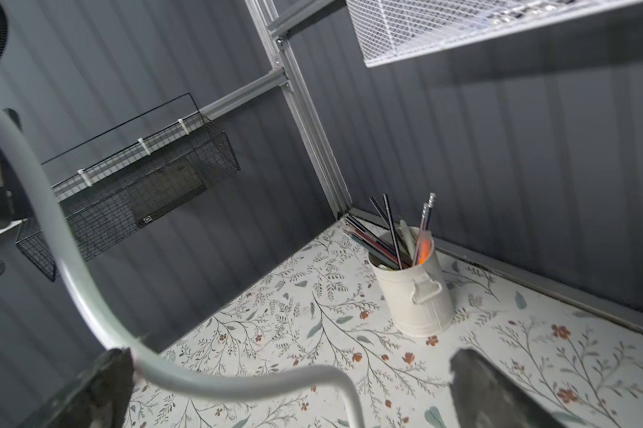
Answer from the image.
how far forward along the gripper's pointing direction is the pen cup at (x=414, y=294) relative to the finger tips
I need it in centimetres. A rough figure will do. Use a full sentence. Along where the gripper points, the separation between its tips and the pen cup at (x=414, y=294) is 26 cm.
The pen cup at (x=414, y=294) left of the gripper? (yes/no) no
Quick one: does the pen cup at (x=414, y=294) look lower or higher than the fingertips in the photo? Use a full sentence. In the photo, the pen cup at (x=414, y=294) appears higher than the fingertips.
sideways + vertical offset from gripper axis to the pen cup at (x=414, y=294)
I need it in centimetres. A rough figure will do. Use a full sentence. To line the gripper up with the pen cup at (x=414, y=294) in its own frame, it should move 15 cm to the right and 23 cm down.
